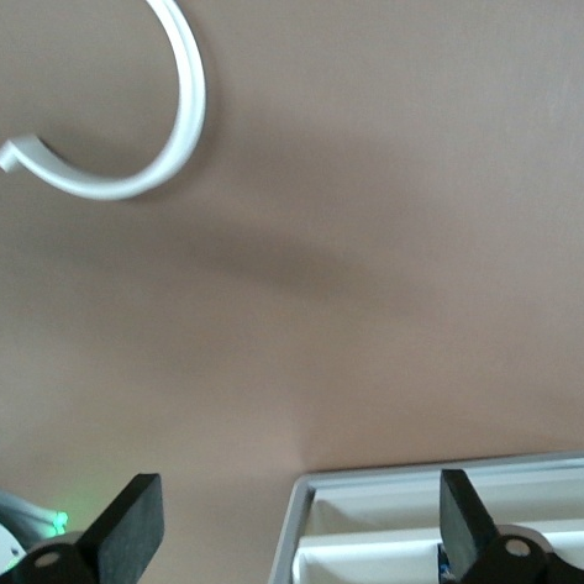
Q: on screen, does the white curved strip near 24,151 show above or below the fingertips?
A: above
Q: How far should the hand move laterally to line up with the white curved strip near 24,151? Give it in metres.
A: 0.217 metres left
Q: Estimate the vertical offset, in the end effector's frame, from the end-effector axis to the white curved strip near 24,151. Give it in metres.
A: 0.156 metres up
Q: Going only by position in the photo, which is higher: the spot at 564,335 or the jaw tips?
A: the spot at 564,335
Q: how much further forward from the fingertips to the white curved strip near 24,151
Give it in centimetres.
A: 19.7 centimetres
